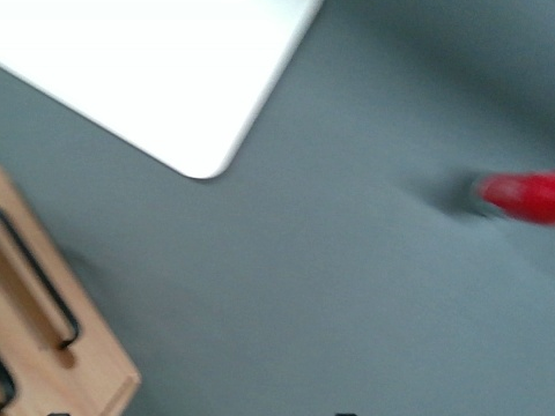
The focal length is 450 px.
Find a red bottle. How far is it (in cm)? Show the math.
Location: (548, 197)
Endpoints: (531, 173), (531, 221)
Span in pixels = 221 - 173 = 48 px
True span ≈ 4.5 cm
Distance from the camera = focal length * true span / span in pixels = 450 * 4.5 / 48 = 42.2 cm
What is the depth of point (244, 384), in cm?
60.1
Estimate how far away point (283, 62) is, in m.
0.525
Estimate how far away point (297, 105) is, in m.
0.533
